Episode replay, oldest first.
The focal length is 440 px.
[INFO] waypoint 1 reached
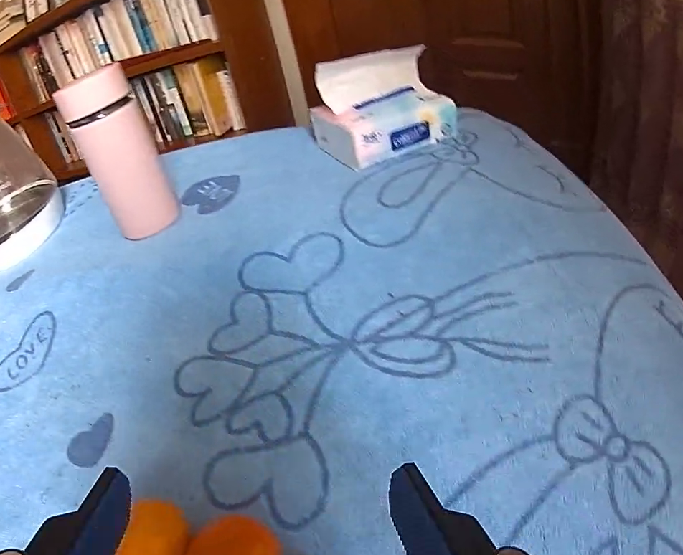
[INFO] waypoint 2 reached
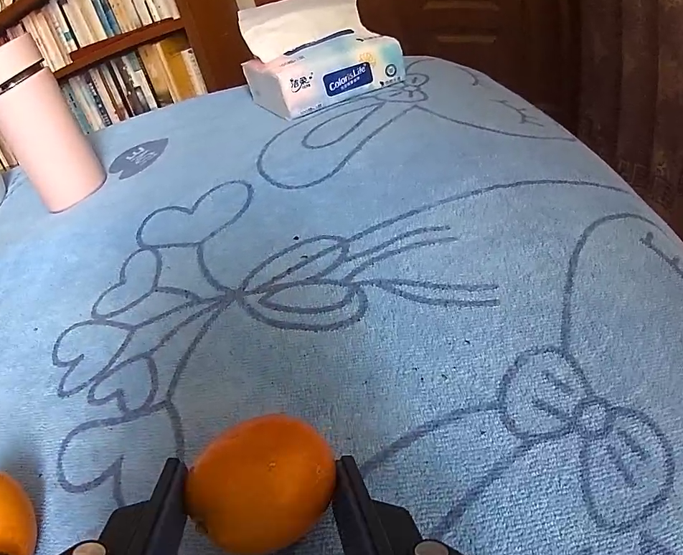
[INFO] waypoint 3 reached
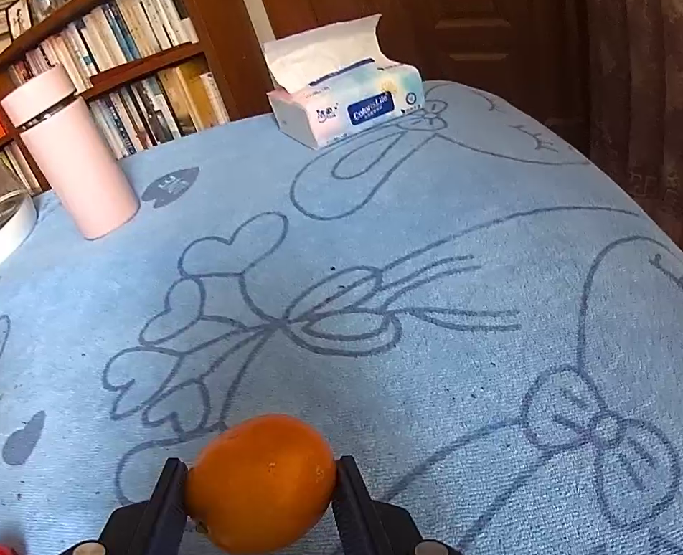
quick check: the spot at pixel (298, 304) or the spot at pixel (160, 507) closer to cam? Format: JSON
{"result": "spot at pixel (160, 507)"}
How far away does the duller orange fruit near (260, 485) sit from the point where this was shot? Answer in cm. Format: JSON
{"result_cm": 9.3}
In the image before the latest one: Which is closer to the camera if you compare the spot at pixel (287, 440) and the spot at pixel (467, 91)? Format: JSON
{"result": "spot at pixel (287, 440)"}
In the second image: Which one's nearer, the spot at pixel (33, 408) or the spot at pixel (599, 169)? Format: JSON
{"result": "spot at pixel (33, 408)"}
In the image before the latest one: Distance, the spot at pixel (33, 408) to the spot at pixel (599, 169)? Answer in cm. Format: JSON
{"result_cm": 34.8}
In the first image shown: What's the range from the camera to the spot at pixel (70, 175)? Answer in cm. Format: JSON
{"result_cm": 127.5}
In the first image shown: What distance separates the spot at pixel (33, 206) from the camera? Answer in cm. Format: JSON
{"result_cm": 40.4}
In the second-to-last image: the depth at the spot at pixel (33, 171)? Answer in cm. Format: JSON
{"result_cm": 30.4}
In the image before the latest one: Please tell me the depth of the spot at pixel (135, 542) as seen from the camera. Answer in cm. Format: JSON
{"result_cm": 6.8}
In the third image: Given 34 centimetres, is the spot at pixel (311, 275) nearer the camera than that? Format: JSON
{"result": true}
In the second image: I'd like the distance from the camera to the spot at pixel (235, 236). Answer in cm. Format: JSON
{"result_cm": 23.6}
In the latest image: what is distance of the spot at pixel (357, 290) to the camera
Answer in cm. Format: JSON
{"result_cm": 22.7}
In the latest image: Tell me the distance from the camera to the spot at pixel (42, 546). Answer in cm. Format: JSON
{"result_cm": 13.3}
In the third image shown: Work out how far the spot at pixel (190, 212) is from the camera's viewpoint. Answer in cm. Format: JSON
{"result_cm": 33.7}
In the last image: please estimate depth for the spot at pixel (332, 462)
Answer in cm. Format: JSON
{"result_cm": 10.7}
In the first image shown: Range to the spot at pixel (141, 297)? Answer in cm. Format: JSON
{"result_cm": 30.8}
